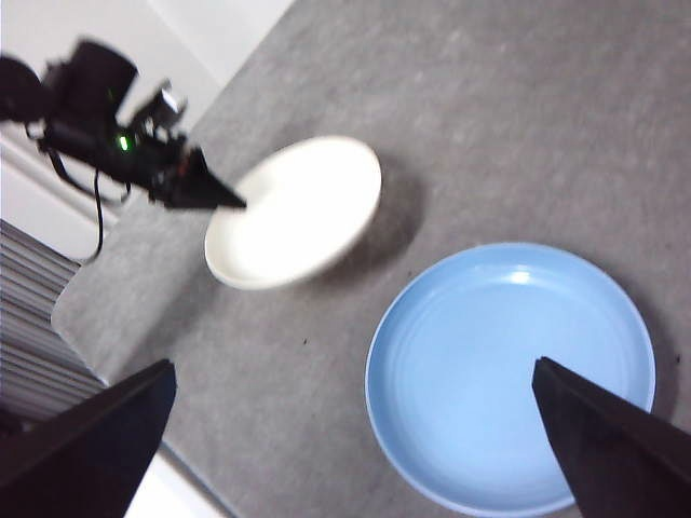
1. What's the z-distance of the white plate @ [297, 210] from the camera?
20.9 inches.
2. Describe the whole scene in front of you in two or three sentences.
A blue plate lies on a grey surface close to the camera, with dark gripper fingers at the lower edges of the view. Farther back, a black robot arm reaches in from the left and its gripper is at a white plate, which looks tilted.
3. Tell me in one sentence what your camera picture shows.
It shows a blue plate on a grey surface and a white plate at the gripper of a black robot arm on the left.
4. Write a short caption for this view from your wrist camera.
A black robot arm at a white plate, with a blue plate nearby on a grey surface.
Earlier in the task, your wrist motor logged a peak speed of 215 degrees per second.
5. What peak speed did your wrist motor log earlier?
It logged a peak speed of 215 degrees per second.
